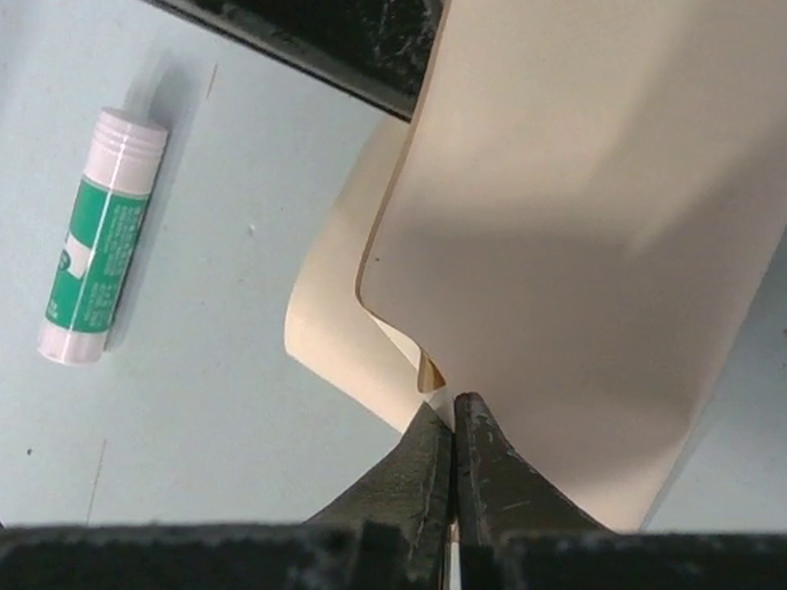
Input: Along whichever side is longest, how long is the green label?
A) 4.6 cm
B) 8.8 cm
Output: A) 4.6 cm
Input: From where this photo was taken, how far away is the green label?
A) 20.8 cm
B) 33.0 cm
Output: A) 20.8 cm
